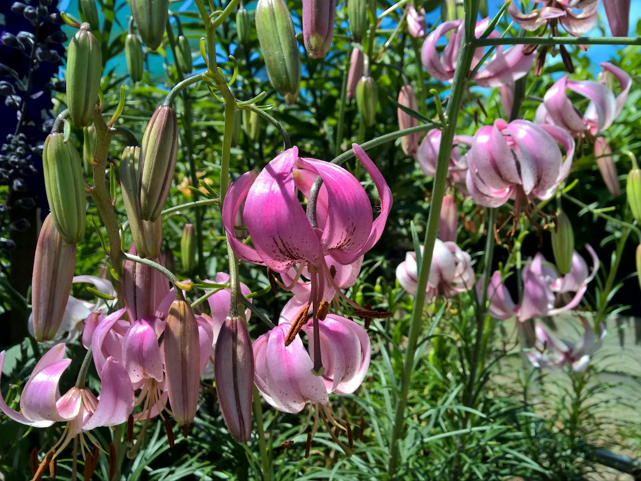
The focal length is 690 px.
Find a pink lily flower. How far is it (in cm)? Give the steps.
Location: (295, 228)
Opposite edges: (222, 211), (384, 226)
Size in the image = sqrt((384 - 222)**2 + (226 - 211)**2) = 163 px
True size ~ 4.3 cm
Distance from the camera = focal length * true size / size in the image = 690 * 4.3 / 163 = 18.2 cm
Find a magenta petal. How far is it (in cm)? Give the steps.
Location: (280, 217)
Opposite edges: (271, 161), (288, 269)
Size in the image = sqrt((288 - 271)**2 + (269 - 161)**2) = 109 px
True size ~ 2.8 cm
Distance from the camera = focal length * true size / size in the image = 690 * 2.8 / 109 = 17.7 cm
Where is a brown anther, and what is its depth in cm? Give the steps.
Location: (297, 325)
Opposite edges: (285, 346), (308, 304)
Size in the image = sqrt((308 - 285)**2 + (346 - 304)**2) = 48 px
True size ~ 1.4 cm
Distance from the camera = focal length * true size / size in the image = 690 * 1.4 / 48 = 20.1 cm
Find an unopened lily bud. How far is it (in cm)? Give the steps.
Location: (51, 281)
Opposite edges: (45, 340), (51, 214)
Size in the image = sqrt((51 - 45)**2 + (340 - 214)**2) = 126 px
True size ~ 3.9 cm
Distance from the camera = focal length * true size / size in the image = 690 * 3.9 / 126 = 21.4 cm
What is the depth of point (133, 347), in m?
0.21
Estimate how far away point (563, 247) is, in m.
0.39
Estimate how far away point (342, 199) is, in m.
0.18
